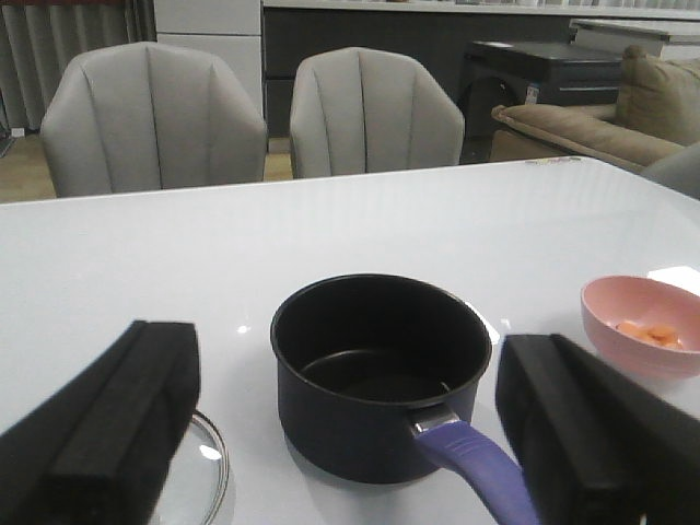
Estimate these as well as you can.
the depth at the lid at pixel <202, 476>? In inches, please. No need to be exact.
Approximately 15 in
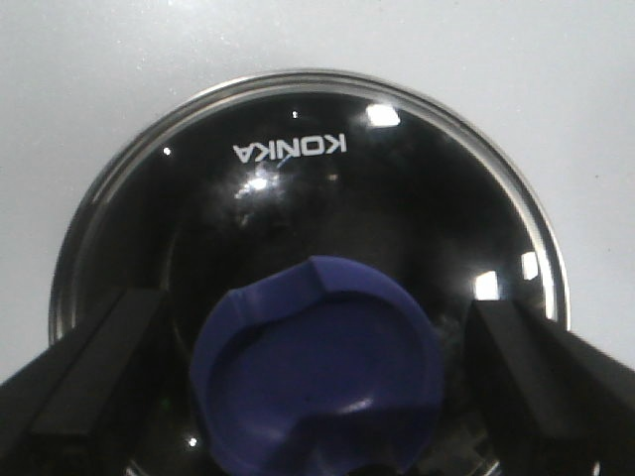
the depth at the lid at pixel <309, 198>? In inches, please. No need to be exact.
Approximately 6 in
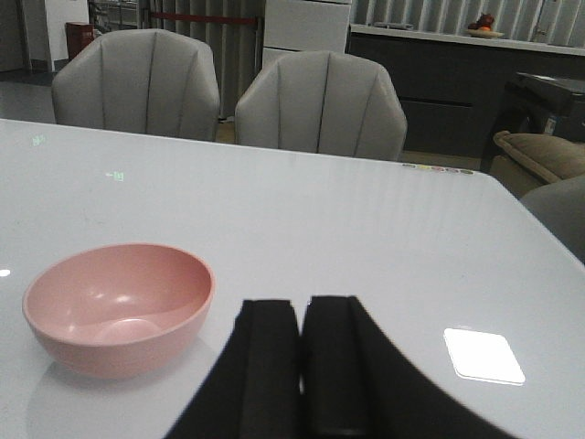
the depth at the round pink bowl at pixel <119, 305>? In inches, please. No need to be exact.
Approximately 15 in
